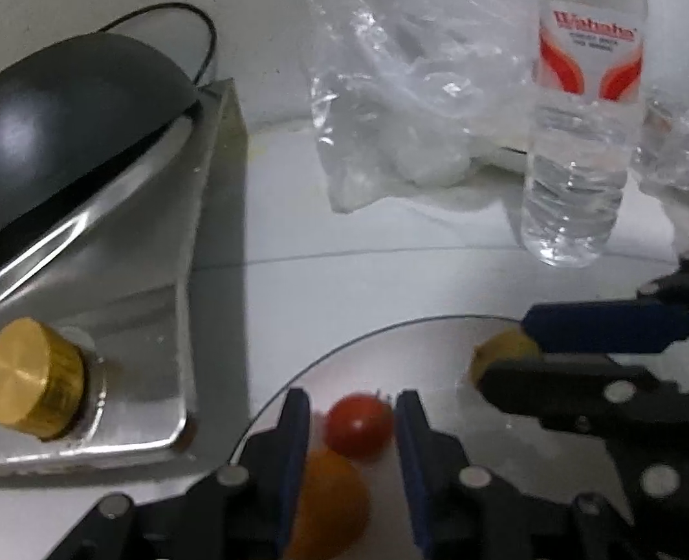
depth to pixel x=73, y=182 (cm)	19
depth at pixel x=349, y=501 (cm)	11
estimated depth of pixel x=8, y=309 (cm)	14
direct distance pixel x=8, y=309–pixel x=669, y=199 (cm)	46
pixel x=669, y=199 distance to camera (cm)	25
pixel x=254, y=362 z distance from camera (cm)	20
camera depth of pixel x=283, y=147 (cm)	41
